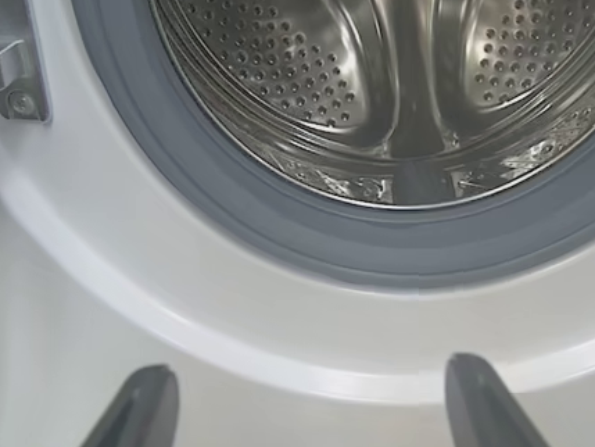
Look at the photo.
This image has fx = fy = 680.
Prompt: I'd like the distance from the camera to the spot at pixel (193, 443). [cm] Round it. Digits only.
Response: 45

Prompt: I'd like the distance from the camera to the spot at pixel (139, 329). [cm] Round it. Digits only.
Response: 40

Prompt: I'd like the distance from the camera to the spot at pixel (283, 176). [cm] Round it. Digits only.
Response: 39

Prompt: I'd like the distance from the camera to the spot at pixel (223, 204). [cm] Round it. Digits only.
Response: 37

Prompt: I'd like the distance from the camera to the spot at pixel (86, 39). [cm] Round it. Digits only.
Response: 33

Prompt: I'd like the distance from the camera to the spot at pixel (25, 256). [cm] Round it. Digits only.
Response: 38

